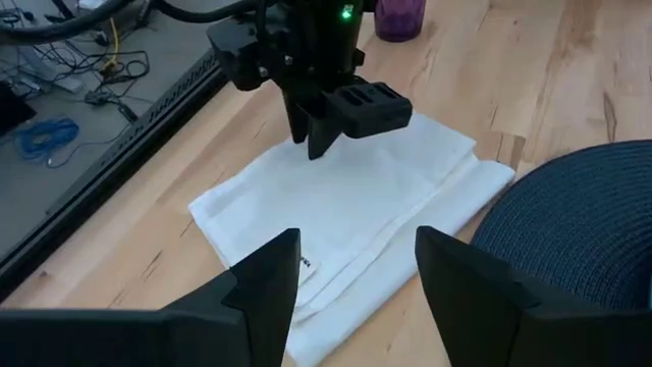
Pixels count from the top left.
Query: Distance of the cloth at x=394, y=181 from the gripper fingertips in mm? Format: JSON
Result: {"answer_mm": 204}
